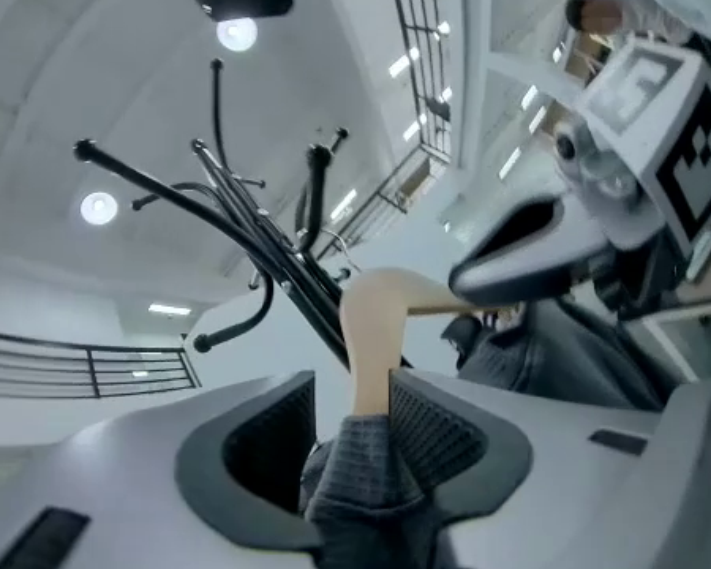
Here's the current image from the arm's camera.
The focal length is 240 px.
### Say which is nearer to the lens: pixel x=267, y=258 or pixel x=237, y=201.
pixel x=267, y=258

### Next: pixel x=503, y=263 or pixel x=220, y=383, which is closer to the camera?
pixel x=503, y=263

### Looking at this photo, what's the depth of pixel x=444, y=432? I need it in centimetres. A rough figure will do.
8

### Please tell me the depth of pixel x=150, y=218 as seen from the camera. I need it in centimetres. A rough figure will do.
343

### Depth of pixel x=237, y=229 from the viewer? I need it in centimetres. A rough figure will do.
23

